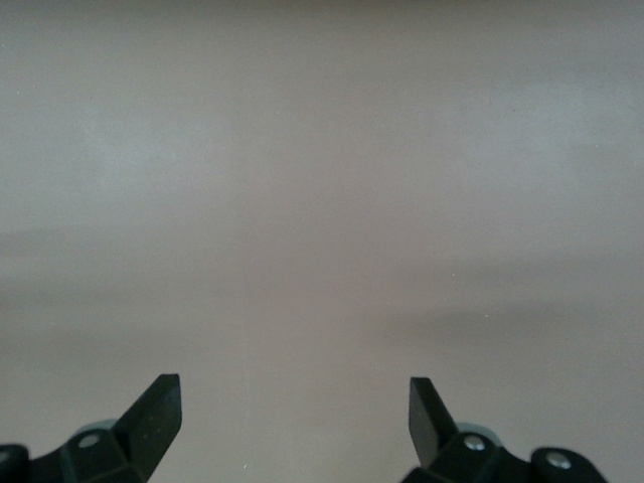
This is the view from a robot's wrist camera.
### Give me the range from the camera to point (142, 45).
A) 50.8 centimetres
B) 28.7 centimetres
A) 50.8 centimetres

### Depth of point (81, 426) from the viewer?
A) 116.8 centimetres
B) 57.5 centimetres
B) 57.5 centimetres

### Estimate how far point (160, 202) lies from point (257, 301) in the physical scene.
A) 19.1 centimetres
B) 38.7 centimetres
A) 19.1 centimetres

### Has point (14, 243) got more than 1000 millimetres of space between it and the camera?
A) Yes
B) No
B) No

